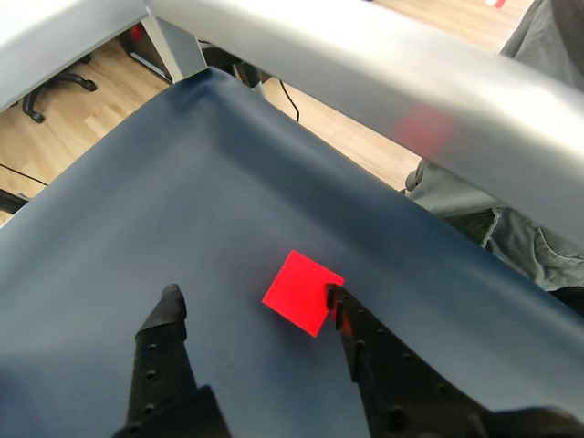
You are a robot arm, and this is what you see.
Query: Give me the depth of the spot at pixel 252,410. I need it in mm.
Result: Close to 151 mm.
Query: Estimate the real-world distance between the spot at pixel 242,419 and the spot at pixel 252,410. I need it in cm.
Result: About 0.9 cm.
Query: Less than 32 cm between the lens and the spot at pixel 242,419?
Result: yes
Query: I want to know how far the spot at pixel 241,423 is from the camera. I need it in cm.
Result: Estimated at 14.9 cm.
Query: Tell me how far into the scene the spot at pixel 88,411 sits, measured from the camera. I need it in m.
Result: The depth is 0.156 m.
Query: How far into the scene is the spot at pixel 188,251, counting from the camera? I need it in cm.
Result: It's about 18.6 cm away.
